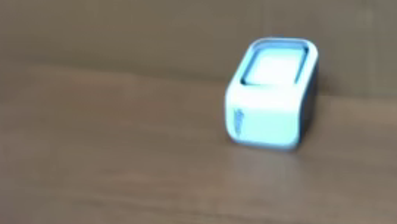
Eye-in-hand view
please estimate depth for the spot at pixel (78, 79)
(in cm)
Roughly 85.1 cm.
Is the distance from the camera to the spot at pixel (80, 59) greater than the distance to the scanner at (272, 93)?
Yes.
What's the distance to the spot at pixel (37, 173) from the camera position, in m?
Roughly 0.574 m.
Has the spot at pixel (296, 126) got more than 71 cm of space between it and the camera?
No.
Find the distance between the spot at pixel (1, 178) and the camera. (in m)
Roughly 0.576 m.
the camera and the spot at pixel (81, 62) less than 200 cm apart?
Yes.
